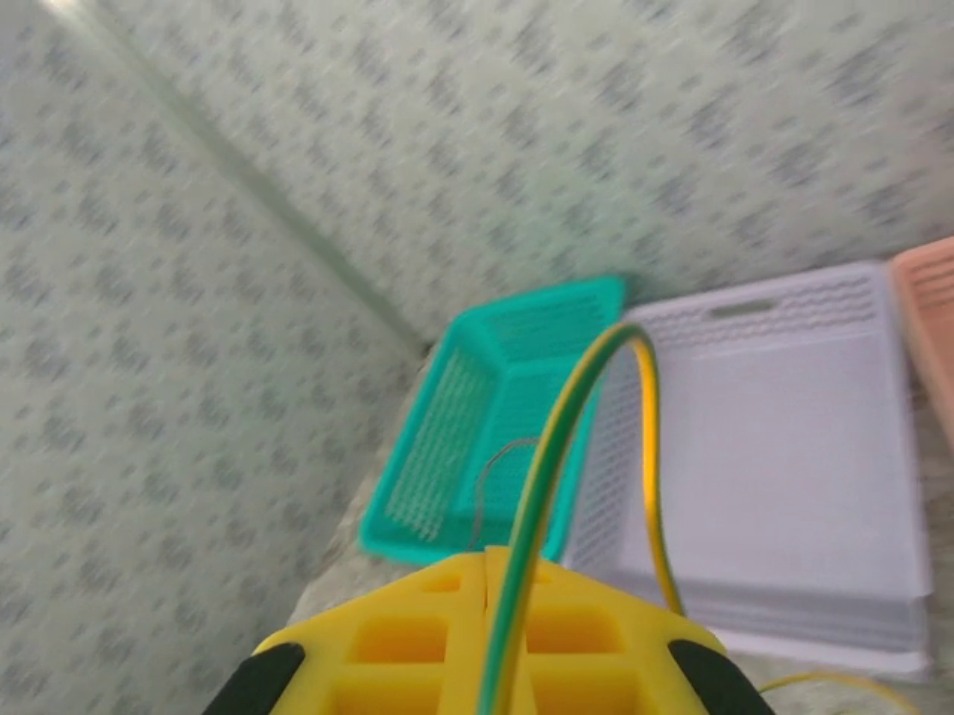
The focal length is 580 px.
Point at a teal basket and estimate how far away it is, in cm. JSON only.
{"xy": [509, 353], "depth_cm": 82.1}
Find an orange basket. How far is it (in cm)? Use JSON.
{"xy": [921, 271], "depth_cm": 49.4}
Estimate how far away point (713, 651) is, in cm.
6.1
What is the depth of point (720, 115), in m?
0.51
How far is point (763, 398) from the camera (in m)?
0.57
